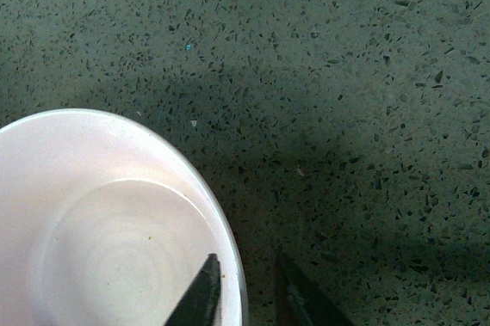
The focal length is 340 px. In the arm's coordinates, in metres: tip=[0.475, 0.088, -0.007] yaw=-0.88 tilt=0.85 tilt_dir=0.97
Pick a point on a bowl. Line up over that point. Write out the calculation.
Bowl: at (72, 260)
Where the gripper would land: (245, 262)
Offset right in the picture ≈ -0.078 m
Offset up in the picture ≈ 0.003 m
Picture right, in the arm's axes = (cos(yaw), sin(yaw)) = (cos(-0.88), sin(-0.88)) = (0.637, -0.771)
Picture up, in the arm's axes = (-sin(yaw), cos(yaw)) = (0.771, 0.637)
Move = offset right × picture right + offset up × picture up = -0.078 × (0.637, -0.771) + 0.003 × (0.771, 0.637) = (-0.047, 0.062) m
New position = tip + move = (0.475, 0.088) + (-0.047, 0.062) = (0.428, 0.150) m
Distance to move = √((-0.047)² + 0.062²) = 0.078 m
Already lined up (within 0.02 m)? 0.078 ≥ 0.02, so no
